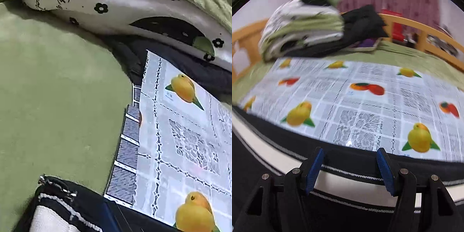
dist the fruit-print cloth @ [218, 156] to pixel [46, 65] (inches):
11
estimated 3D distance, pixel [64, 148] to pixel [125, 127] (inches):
3
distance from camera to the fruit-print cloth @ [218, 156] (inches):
12
